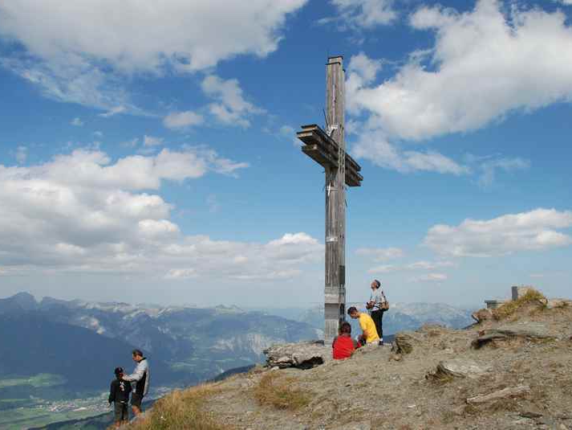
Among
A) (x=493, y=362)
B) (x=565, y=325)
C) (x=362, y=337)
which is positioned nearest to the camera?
(x=493, y=362)

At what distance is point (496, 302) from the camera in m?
16.7

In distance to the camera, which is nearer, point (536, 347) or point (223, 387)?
point (536, 347)

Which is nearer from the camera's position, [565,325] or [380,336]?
[565,325]

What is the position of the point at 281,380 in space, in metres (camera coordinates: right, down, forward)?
(-0.10, 4.53, 12.51)

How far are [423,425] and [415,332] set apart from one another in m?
6.37

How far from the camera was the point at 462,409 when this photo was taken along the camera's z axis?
25.8 ft

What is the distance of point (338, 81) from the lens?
683 inches

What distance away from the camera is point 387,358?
41.5 ft

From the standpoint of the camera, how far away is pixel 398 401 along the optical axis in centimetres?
904

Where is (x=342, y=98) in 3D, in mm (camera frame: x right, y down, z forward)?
(2228, -4535, 17706)

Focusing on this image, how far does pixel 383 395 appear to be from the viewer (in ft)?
31.4

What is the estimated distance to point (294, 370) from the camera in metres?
14.0

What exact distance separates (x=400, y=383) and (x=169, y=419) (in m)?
5.38

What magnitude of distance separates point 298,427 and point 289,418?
689 mm

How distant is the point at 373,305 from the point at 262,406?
663 cm

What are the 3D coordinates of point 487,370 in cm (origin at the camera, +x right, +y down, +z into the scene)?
(419, 322, 937)

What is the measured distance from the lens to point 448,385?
9087 millimetres

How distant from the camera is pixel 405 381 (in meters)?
10.2

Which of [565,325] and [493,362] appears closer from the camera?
[493,362]

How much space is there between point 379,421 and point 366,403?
107 centimetres

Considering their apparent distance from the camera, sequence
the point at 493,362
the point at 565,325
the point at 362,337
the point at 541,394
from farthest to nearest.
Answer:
1. the point at 362,337
2. the point at 565,325
3. the point at 493,362
4. the point at 541,394

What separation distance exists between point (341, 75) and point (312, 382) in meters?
11.3
